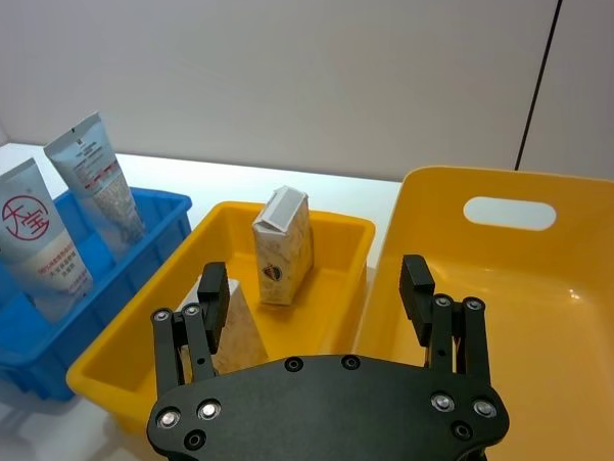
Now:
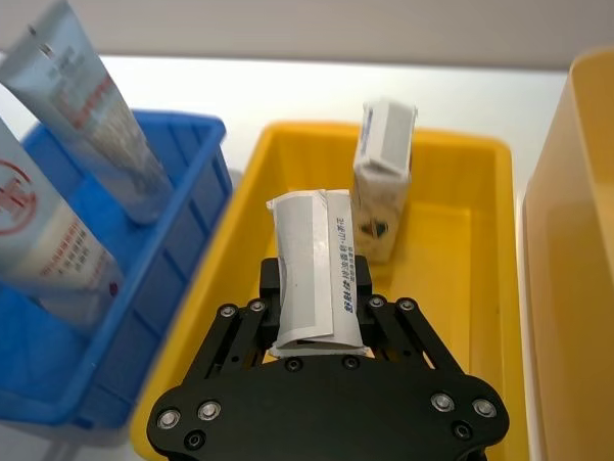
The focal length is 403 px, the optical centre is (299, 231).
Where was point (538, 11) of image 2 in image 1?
[435, 144]
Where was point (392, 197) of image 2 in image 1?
[277, 246]
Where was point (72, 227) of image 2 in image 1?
[67, 247]
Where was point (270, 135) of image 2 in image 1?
[219, 208]
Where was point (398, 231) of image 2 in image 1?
[302, 284]
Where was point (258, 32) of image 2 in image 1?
[242, 145]
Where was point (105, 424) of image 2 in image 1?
[55, 392]
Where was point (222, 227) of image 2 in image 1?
[168, 261]
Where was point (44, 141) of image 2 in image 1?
[67, 201]
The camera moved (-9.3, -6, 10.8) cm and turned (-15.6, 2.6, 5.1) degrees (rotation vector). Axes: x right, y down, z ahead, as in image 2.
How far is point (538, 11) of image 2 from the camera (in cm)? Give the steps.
In image 1: (435, 144)
Lens distortion: small
Corrected for the turn = (435, 144) rotated by (15.6, -2.6, -5.1) degrees = (414, 8)
Parallax in x = 414 - 538 = -124 px
Pixels from centre = 414 - 299 = 115 px
Depth = (focal length × move right - pixels from centre × move ahead) / parallax = (403 × (-9.3) - 115 × 10.8) / (-124) = (-3747.9 - 1242) / (-124) = -4989.9 / (-124) = 40.2 cm
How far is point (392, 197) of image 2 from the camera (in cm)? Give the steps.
In image 1: (277, 246)
Lens distortion: small
Corrected for the turn = (277, 246) rotated by (15.6, -2.6, -5.1) degrees = (254, 137)
Parallax in x = 254 - 392 = -138 px
Pixels from centre = 254 - 299 = -45 px
Depth = (focal length × move right - pixels from centre × move ahead) / parallax = (403 × (-9.3) - (-45) × 10.8) / (-138) = (-3747.9 - (-486)) / (-138) = -3261.9 / (-138) = 23.6 cm
